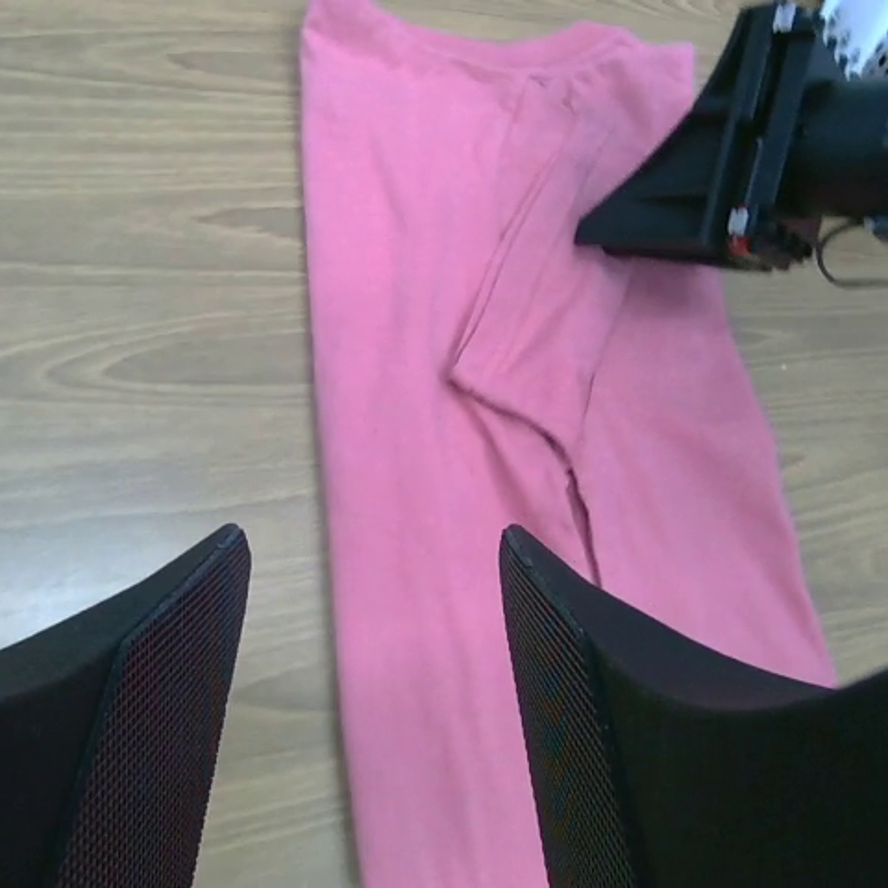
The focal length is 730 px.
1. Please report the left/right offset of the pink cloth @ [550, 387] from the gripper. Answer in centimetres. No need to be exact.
8 cm right.
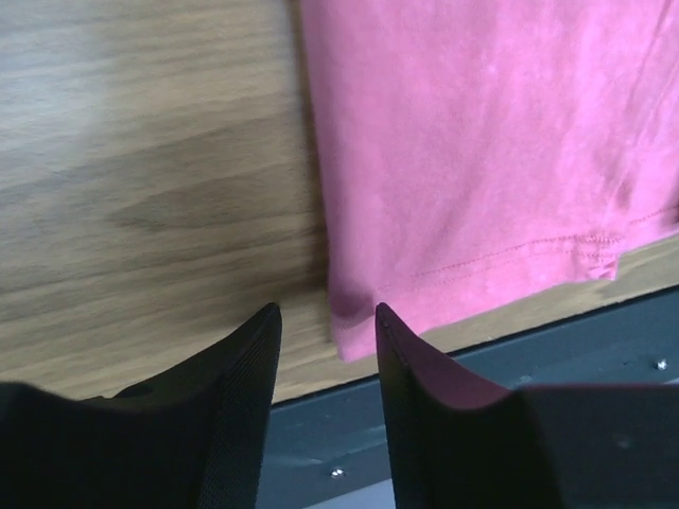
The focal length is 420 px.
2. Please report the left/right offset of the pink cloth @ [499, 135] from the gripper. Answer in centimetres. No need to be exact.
5 cm right.
